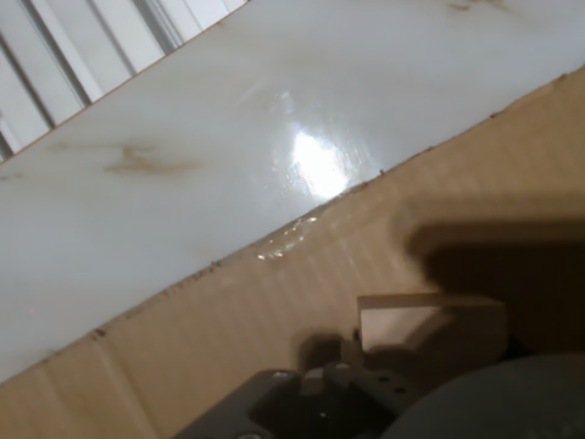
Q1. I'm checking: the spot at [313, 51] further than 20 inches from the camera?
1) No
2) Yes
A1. 1

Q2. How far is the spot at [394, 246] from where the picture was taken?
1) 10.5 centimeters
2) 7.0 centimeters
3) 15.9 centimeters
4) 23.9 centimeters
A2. 4

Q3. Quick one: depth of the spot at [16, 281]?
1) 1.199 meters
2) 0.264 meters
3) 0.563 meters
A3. 2

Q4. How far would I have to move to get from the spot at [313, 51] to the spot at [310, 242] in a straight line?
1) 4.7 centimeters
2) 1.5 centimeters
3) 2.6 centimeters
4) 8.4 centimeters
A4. 4

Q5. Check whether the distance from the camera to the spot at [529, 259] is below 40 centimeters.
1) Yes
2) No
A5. 1

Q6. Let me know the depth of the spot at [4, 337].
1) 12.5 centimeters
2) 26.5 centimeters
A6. 2

